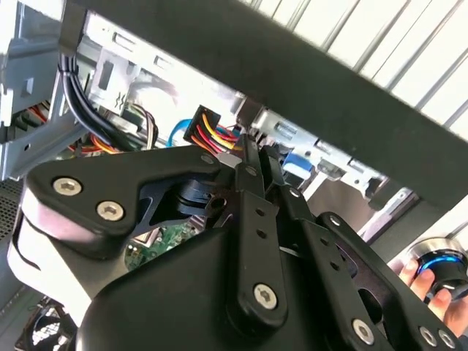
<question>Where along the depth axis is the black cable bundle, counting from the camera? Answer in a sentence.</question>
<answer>The depth at the black cable bundle is 205 mm.</answer>
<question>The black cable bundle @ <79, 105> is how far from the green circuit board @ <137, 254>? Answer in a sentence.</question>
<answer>The green circuit board @ <137, 254> and the black cable bundle @ <79, 105> sit about 277 mm from each other.</answer>
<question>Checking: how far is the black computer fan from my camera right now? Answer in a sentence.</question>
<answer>The black computer fan has a depth from the camera of 352 mm.</answer>
